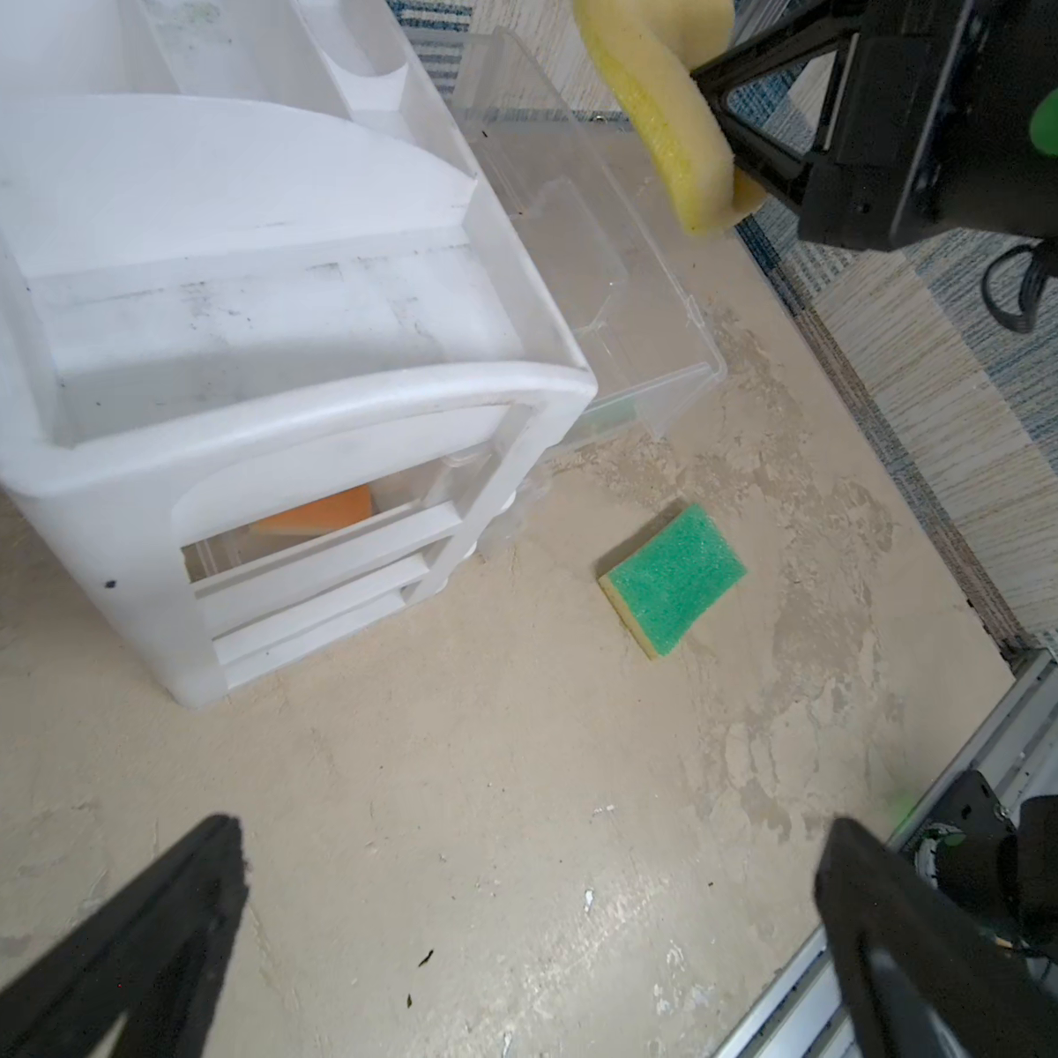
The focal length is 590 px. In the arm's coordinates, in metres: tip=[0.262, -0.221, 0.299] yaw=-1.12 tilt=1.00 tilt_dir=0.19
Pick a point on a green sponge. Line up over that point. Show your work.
Green sponge: at (677, 578)
Where the gripper would land: (346, 847)
Error right in the picture ≈ 0.222 m
Error up in the picture ≈ 0.175 m
Picture right, in the arm's axes = (cos(yaw), sin(yaw)) = (cos(-1.12), sin(-1.12)) = (0.436, -0.900)
Picture up, in the arm's axes = (-sin(yaw), cos(yaw)) = (0.900, 0.436)
Move = error right × picture right + error up × picture up = 0.222 × (0.436, -0.900) + 0.175 × (0.900, 0.436) = (0.254, -0.124) m
Goal = tip + move = (0.262, -0.221) + (0.254, -0.124) = (0.516, -0.345) m
Length of the move = √(0.254² + (-0.124)²) = 0.283 m
Lined up before the move (within 0.02 m)? 0.283 ≥ 0.02, so no
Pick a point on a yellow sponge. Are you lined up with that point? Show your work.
Yellow sponge: at (664, 100)
Where the gripper would land: (346, 847)
Error right in the picture ≈ 0.047 m
Error up in the picture ≈ 0.222 m
Picture right, in the arm's axes = (cos(yaw), sin(yaw)) = (cos(-1.12), sin(-1.12)) = (0.436, -0.900)
Picture up, in the arm's axes = (-sin(yaw), cos(yaw)) = (0.900, 0.436)
Move = error right × picture right + error up × picture up = 0.047 × (0.436, -0.900) + 0.222 × (0.900, 0.436) = (0.220, 0.054) m
Goal = tip + move = (0.262, -0.221) + (0.220, 0.054) = (0.482, -0.167) m
Length of the move = √(0.220² + 0.054²) = 0.227 m
Lined up (within 0.02 m)? 0.227 ≥ 0.02, so no
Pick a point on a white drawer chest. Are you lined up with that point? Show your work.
White drawer chest: at (232, 302)
Where the gripper would land: (346, 847)
Error right in the picture ≈ -0.081 m
Error up in the picture ≈ 0.148 m
Picture right, in the arm's axes = (cos(yaw), sin(yaw)) = (cos(-1.12), sin(-1.12)) = (0.436, -0.900)
Picture up, in the arm's axes = (-sin(yaw), cos(yaw)) = (0.900, 0.436)
Move = error right × picture right + error up × picture up = -0.081 × (0.436, -0.900) + 0.148 × (0.900, 0.436) = (0.098, 0.137) m
Goal = tip + move = (0.262, -0.221) + (0.098, 0.137) = (0.360, -0.084) m
Length of the move = √(0.098² + 0.137²) = 0.168 m
Lined up (within 0.02 m)? 0.168 ≥ 0.02, so no
